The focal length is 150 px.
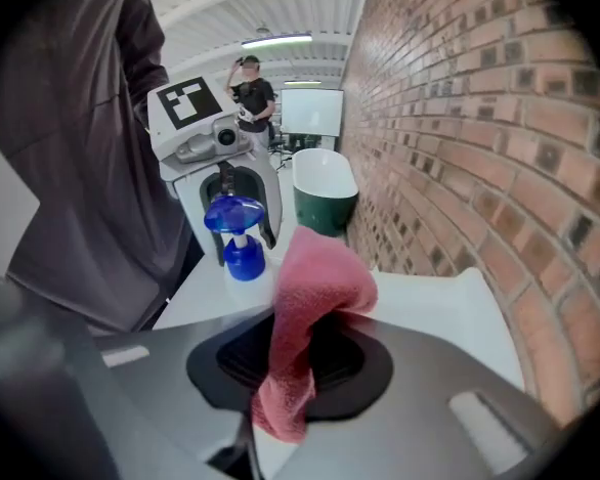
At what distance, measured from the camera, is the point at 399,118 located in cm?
51.1

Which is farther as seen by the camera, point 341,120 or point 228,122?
point 341,120

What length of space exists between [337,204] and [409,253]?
32.43 inches

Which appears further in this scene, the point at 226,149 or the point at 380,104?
the point at 380,104

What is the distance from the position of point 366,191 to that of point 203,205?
1.126 metres

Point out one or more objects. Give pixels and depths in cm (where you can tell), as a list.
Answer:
- pink cloth (304, 309): 7.7 cm
- dispenser (240, 242)

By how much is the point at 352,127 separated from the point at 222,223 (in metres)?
2.121

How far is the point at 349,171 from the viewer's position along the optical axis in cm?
157.2

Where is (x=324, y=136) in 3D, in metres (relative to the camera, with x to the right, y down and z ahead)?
(0.538, -2.199, 2.902)

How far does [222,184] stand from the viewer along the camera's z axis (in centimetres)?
14.9

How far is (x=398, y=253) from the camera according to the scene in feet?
1.771

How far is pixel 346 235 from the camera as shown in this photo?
60.45 inches

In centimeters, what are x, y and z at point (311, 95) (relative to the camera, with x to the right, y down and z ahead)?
(26.8, -278.5, 230.7)

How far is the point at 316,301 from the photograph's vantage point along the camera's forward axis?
0.251ft

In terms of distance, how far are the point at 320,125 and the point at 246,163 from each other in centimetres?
338.3

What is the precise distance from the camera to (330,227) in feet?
4.722

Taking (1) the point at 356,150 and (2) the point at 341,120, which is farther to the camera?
(2) the point at 341,120

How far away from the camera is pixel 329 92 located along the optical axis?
2.186 meters
